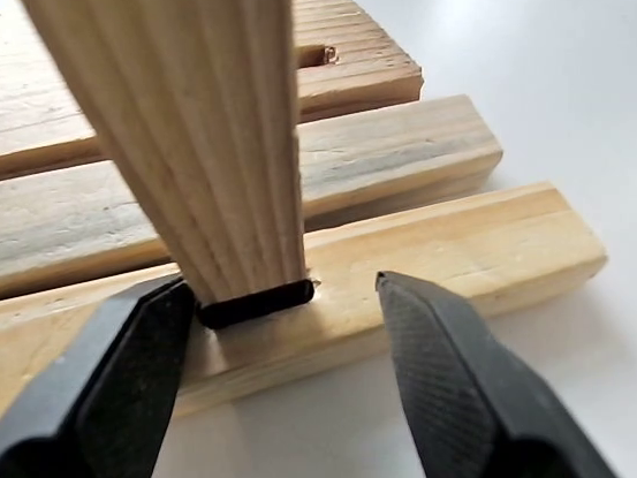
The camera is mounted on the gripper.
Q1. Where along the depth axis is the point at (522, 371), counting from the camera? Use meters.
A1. About 0.06 m.

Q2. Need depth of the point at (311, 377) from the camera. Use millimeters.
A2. About 113 mm.

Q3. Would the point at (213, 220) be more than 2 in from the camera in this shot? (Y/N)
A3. Y.

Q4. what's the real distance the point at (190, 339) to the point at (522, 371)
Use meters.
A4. About 0.07 m.

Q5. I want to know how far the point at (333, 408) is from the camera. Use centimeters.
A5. About 11 cm.

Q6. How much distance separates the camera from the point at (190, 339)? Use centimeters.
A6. About 9 cm.

